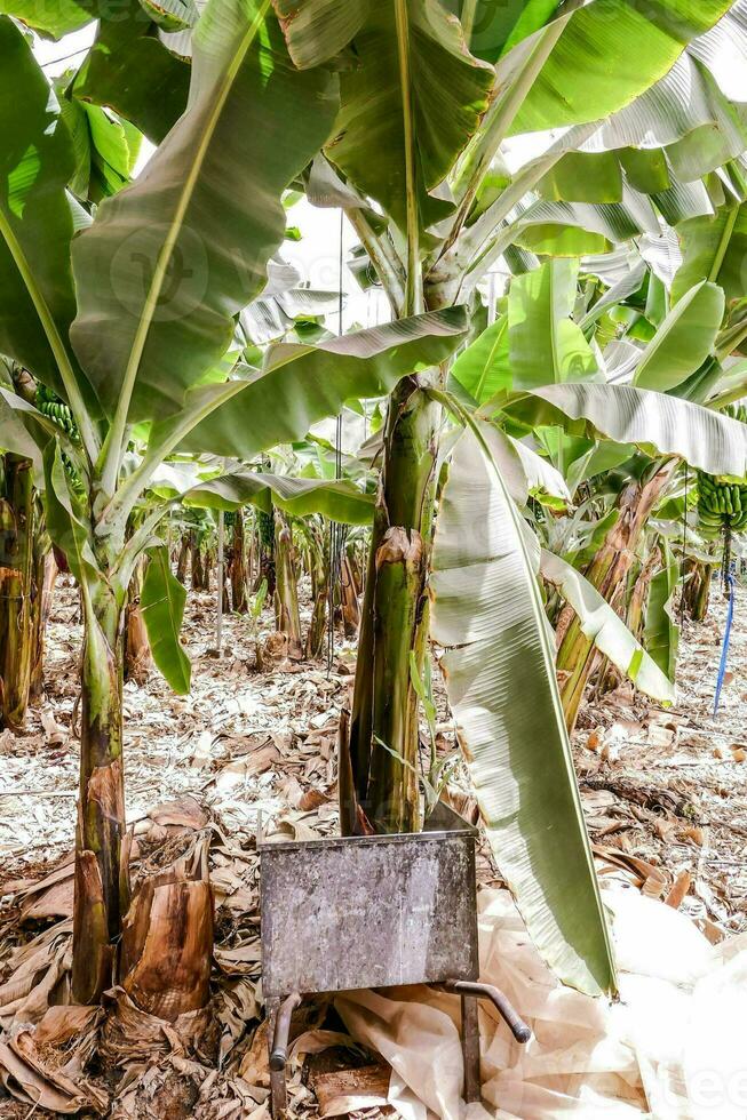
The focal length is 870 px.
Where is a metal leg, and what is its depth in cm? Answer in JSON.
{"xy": [276, 1074], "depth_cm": 242.6}
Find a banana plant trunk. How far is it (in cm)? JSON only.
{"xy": [395, 625], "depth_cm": 271.6}
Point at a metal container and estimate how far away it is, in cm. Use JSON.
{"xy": [373, 926], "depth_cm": 252.1}
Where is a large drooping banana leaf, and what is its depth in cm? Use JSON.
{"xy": [514, 717], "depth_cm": 219.4}
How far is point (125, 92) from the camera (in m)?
2.745
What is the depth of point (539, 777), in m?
2.138
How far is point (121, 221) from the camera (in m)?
2.456
